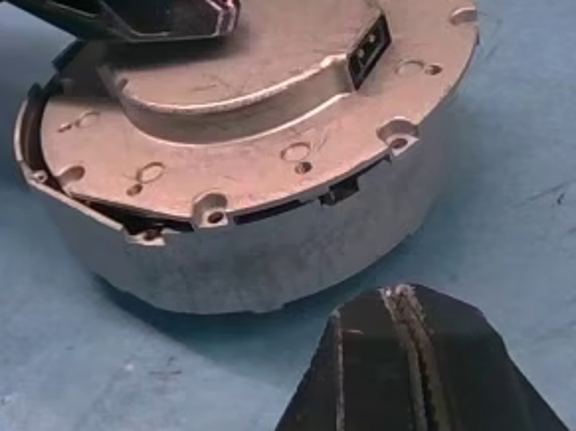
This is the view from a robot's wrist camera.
Input: How wide does the motor housing located at (274, 254) measure? [centimeters] Answer in a sentence.
Output: The estimated width of the motor housing located at (274, 254) is 5.2 centimetres.
Input: What's the real length of the motor housing located at (274, 254), longest dimension? [centimeters] Answer in a sentence.
Output: Lengthwise, the motor housing located at (274, 254) comes in at around 9.6 centimetres.
Input: Tell me the distance from the viewpoint to the lid located at (252, 76). [centimeters] Answer in a sentence.
Output: Seen from the camera, the lid located at (252, 76) lies at a depth of 14.6 centimetres.
Input: Could you tell me how far apart the lid located at (252, 76) and the motor housing located at (274, 254) really are? [centimeters] Answer in a sentence.
Output: The direct distance between the lid located at (252, 76) and the motor housing located at (274, 254) works out to 3.4 centimetres.
Input: Could you estimate how far the motor housing located at (274, 254) is from the camera? [centimeters] Answer in a sentence.
Output: Looking through the camera, the motor housing located at (274, 254) is about 14.3 centimetres away.
